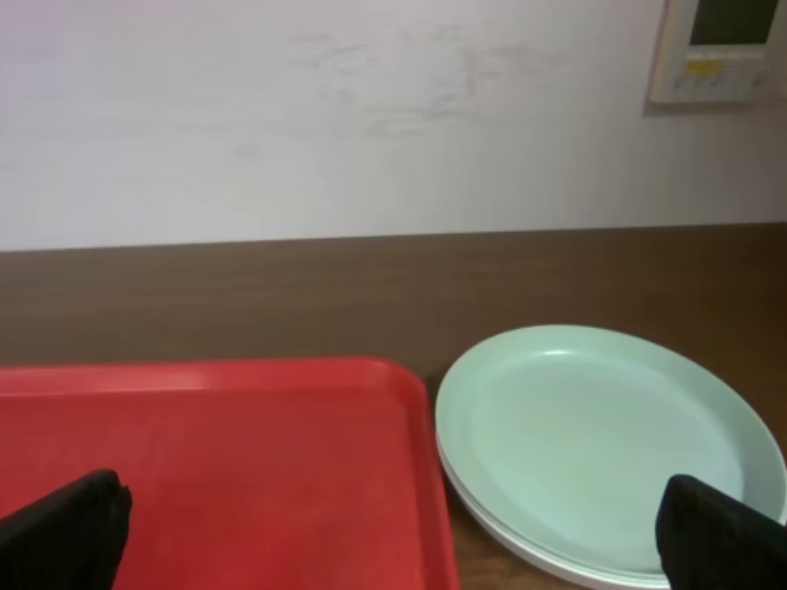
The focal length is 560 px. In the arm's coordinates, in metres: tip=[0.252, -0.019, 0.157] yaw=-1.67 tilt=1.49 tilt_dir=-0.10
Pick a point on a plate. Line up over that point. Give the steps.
Plate: at (583, 415)
Where the gripper would land: below the picture
Error right in the picture ≈ 0.120 m
Error up in the picture ≈ 0.207 m
Picture right, in the arm's axes = (cos(yaw), sin(yaw)) = (cos(-1.67), sin(-1.67)) = (-0.099, -0.995)
Picture up, in the arm's axes = (-sin(yaw), cos(yaw)) = (0.995, -0.099)
Move = error right × picture right + error up × picture up = 0.120 × (-0.099, -0.995) + 0.207 × (0.995, -0.099) = (0.194, -0.140) m
New position = tip + move = (0.252, -0.019) + (0.194, -0.140) = (0.446, -0.159) m
Length of the move = √(0.194² + (-0.140)²) = 0.239 m
Lined up before the move (within 0.02 m)? 0.239 ≥ 0.02, so no
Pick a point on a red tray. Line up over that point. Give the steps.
Red tray: at (270, 453)
Where the gripper would land: below the picture
Error right in the picture ≈ -0.075 m
Error up in the picture ≈ 0.180 m
Picture right, in the arm's axes = (cos(yaw), sin(yaw)) = (cos(-1.67), sin(-1.67)) = (-0.099, -0.995)
Picture up, in the arm's axes = (-sin(yaw), cos(yaw)) = (0.995, -0.099)
Move = error right × picture right + error up × picture up = -0.075 × (-0.099, -0.995) + 0.180 × (0.995, -0.099) = (0.187, 0.057) m
New position = tip + move = (0.252, -0.019) + (0.187, 0.057) = (0.439, 0.038) m
Length of the move = √(0.187² + 0.057²) = 0.195 m
Lined up before the move (within 0.02 m)? 0.195 ≥ 0.02, so no
